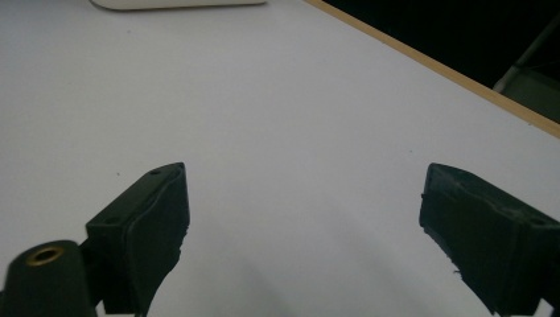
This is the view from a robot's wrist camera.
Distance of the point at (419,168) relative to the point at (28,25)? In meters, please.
Approximately 0.368 m.

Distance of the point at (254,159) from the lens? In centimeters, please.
Approximately 19.7 cm.

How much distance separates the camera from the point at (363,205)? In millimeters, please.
Approximately 187 mm.

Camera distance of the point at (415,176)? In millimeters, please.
Approximately 216 mm.

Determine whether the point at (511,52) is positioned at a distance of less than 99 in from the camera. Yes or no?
Yes.

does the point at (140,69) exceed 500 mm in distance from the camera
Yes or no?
No.

